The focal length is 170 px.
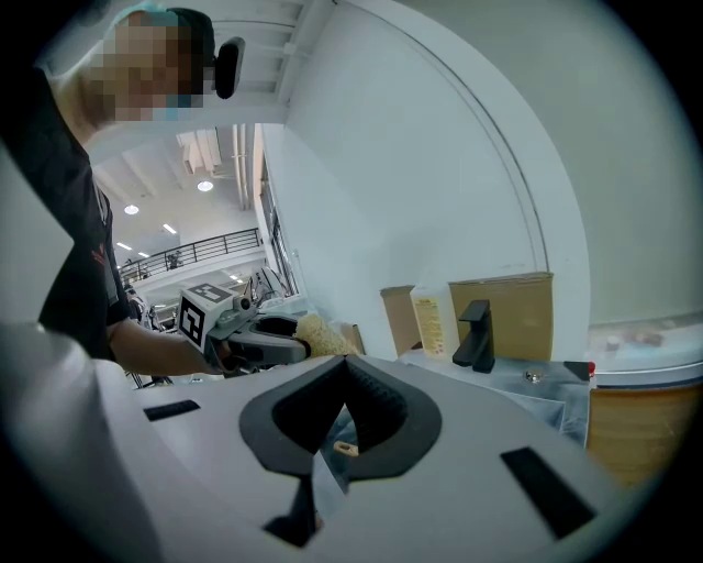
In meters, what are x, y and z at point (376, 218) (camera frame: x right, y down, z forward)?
(0.116, -0.249, 0.681)

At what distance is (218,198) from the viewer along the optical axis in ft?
17.163

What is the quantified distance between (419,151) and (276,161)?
2159 mm

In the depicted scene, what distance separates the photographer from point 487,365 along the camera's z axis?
298 millimetres

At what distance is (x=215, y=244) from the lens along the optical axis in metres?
5.399

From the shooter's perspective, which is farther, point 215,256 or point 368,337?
point 215,256

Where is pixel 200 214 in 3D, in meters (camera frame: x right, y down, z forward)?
(-5.685, -2.352, 4.865)

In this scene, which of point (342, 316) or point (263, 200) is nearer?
point (342, 316)

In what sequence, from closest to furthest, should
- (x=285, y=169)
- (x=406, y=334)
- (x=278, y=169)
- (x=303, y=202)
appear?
(x=406, y=334) → (x=303, y=202) → (x=285, y=169) → (x=278, y=169)

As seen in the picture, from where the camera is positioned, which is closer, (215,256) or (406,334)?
(406,334)

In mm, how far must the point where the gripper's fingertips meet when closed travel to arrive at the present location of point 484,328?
359

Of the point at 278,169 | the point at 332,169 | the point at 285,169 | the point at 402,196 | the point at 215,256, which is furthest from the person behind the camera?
the point at 215,256

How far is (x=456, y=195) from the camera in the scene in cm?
38.4

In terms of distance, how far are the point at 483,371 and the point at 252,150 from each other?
19.770ft

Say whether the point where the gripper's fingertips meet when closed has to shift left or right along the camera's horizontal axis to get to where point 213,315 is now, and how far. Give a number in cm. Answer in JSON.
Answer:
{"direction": "left", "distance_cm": 16.3}

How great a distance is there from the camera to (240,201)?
18.877 ft

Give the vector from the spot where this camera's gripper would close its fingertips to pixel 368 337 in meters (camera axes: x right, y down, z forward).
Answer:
(0.128, 0.326, 0.890)

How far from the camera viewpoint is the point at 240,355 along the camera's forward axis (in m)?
0.174

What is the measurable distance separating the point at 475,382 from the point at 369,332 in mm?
704

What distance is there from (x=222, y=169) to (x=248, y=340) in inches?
284.93

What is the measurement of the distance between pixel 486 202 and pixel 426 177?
0.196 meters

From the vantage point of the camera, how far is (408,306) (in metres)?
0.630

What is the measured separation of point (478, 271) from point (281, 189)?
218.6cm

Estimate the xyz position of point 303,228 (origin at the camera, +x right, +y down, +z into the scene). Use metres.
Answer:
(-0.427, -0.454, 1.496)

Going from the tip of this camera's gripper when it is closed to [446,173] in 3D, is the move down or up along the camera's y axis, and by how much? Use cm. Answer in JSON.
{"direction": "up", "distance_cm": 34.5}

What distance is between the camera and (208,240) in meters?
5.177

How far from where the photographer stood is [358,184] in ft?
2.330
